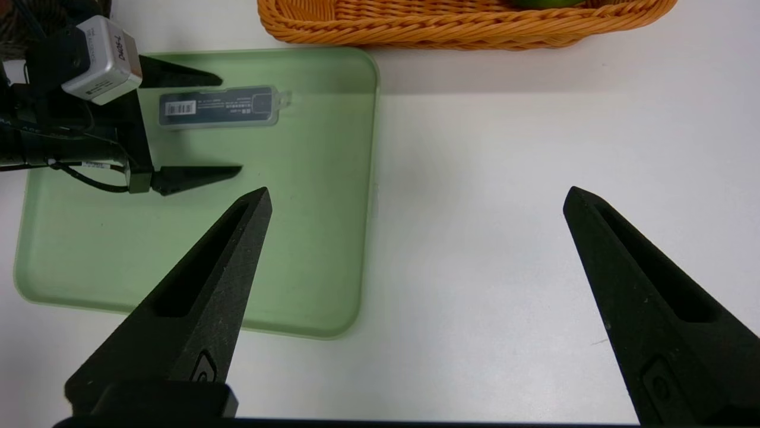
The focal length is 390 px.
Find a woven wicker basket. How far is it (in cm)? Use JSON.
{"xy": [434, 24], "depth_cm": 27.0}
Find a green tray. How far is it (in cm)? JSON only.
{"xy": [104, 241], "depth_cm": 40.0}
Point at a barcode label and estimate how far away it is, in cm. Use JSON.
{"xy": [180, 107], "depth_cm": 38.1}
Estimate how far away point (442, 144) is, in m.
0.349
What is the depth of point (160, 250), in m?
0.387
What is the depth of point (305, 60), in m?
0.381
